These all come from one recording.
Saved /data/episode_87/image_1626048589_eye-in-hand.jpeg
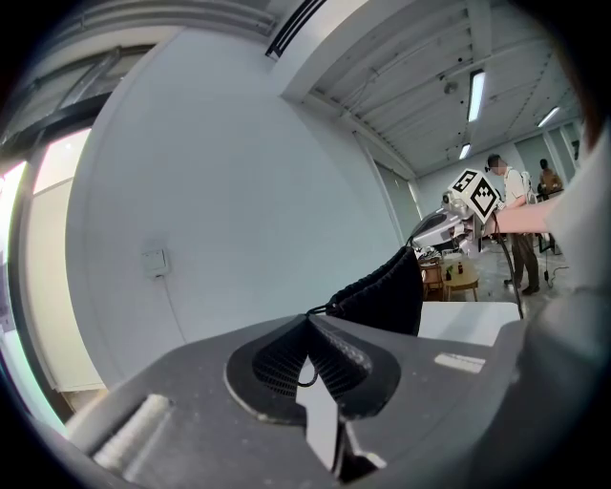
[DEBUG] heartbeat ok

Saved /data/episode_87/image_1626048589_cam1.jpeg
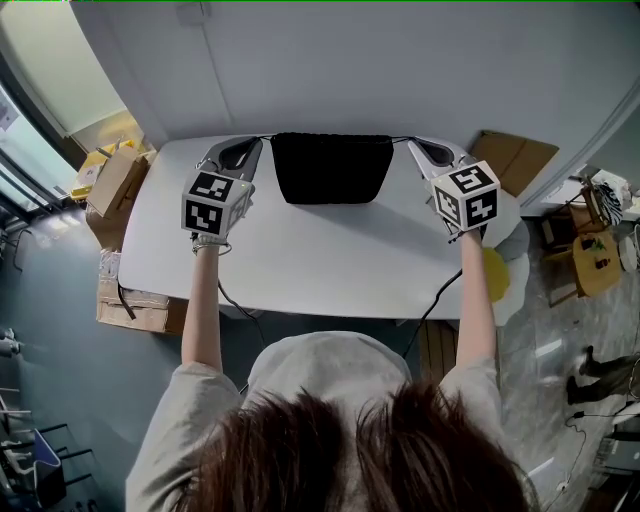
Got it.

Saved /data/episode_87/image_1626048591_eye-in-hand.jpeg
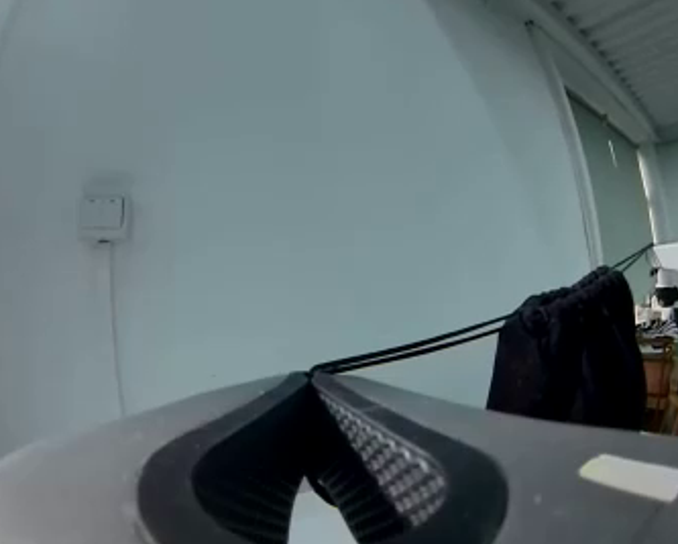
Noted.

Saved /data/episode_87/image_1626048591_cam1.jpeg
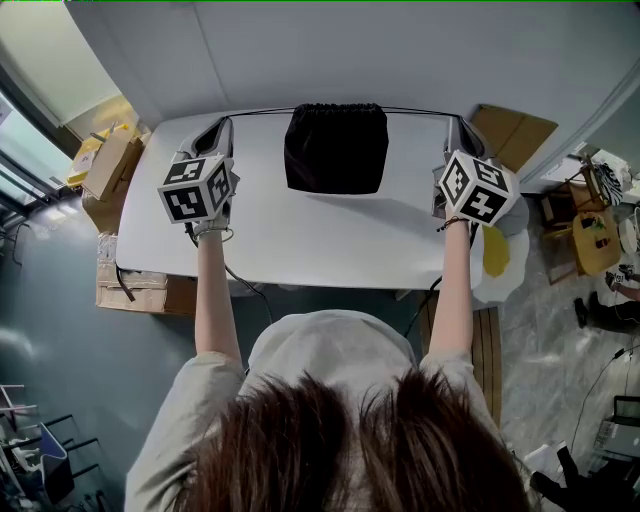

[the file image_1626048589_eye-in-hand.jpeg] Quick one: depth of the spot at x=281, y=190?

0.688 m, roughly.

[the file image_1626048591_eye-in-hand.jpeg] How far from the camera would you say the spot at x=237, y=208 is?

Its depth is about 0.560 m.

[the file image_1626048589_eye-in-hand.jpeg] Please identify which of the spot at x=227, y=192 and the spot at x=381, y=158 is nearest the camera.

Pretty sure it's the spot at x=227, y=192.

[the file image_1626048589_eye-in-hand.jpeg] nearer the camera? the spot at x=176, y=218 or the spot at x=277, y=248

It's the spot at x=176, y=218.

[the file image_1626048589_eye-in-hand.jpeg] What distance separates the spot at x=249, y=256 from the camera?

I'd say 0.535 m.

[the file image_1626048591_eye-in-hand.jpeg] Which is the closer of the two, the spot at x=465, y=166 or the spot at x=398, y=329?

The spot at x=398, y=329 is closer to the camera.

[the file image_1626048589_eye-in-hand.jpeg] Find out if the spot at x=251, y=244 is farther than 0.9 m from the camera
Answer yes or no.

no

